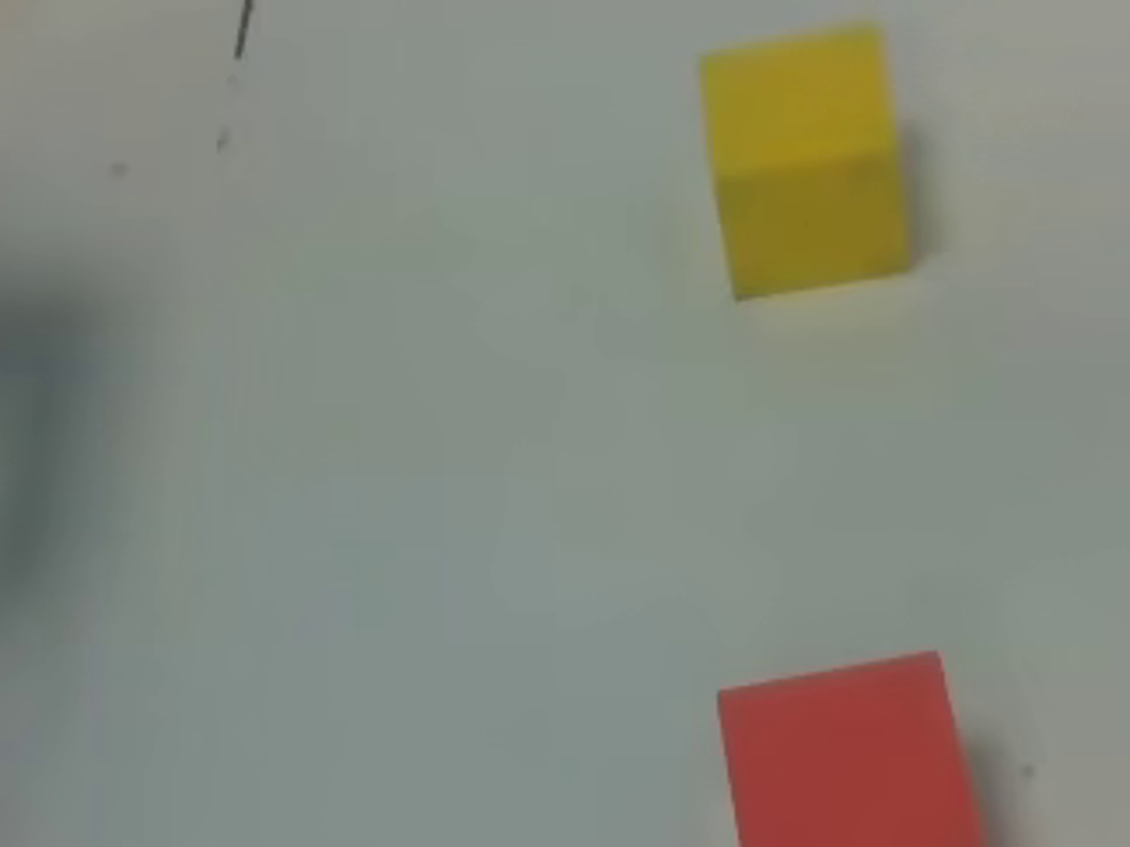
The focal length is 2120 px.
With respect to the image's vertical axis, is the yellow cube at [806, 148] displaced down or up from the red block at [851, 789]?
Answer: up
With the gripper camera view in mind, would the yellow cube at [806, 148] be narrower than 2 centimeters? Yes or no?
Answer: no
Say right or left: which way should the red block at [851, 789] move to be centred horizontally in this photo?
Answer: left
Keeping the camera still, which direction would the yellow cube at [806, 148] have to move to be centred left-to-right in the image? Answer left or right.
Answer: left
